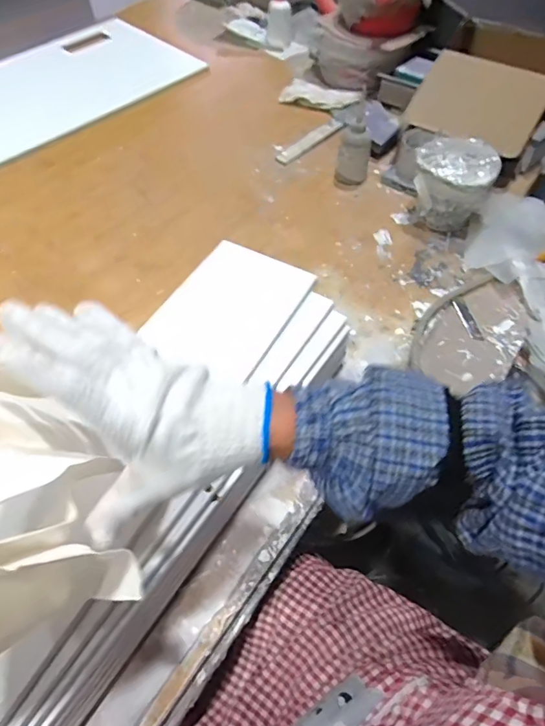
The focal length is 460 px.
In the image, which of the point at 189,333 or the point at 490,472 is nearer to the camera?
the point at 490,472

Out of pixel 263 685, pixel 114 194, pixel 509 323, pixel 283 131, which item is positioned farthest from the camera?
pixel 283 131

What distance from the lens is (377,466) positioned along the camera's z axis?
0.306 metres

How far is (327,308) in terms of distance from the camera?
0.594 meters

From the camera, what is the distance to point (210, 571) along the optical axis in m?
0.501

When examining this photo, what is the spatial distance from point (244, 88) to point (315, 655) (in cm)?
118.7

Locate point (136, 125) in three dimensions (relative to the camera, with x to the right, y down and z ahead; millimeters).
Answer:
(-305, -534, 1038)

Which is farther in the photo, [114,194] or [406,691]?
[114,194]

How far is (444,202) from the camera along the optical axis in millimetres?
774

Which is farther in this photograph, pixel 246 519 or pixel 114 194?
pixel 114 194

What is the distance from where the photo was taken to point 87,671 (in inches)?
15.65

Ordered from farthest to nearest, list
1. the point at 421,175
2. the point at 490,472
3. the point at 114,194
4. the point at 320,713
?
1. the point at 114,194
2. the point at 421,175
3. the point at 320,713
4. the point at 490,472

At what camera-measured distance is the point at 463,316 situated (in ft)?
2.332

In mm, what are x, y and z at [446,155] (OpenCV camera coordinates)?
(313, -372, 827)

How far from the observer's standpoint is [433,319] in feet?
2.331

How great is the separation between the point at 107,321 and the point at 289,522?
0.324 metres

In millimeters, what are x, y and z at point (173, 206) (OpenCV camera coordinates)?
(-189, -297, 878)

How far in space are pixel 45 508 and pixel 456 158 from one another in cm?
83.2

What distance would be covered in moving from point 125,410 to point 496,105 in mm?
1048

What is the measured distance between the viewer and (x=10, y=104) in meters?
1.118

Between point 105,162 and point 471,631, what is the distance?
138.1cm

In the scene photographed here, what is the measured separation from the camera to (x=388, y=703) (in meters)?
0.374

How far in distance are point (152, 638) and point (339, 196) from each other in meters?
0.785
